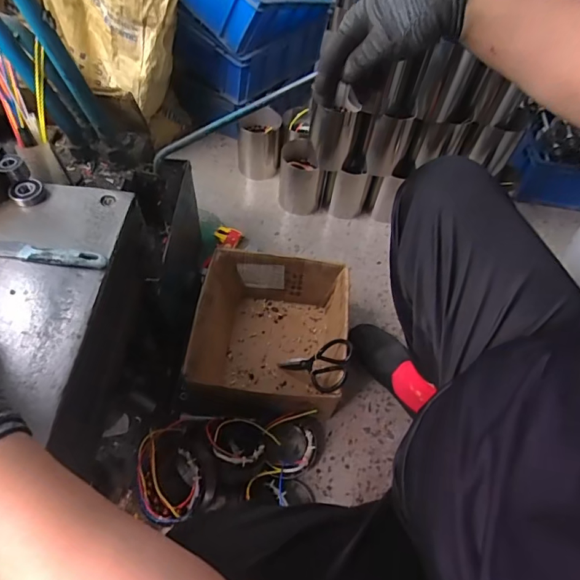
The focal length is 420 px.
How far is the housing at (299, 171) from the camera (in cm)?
112.3
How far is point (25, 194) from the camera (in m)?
0.527
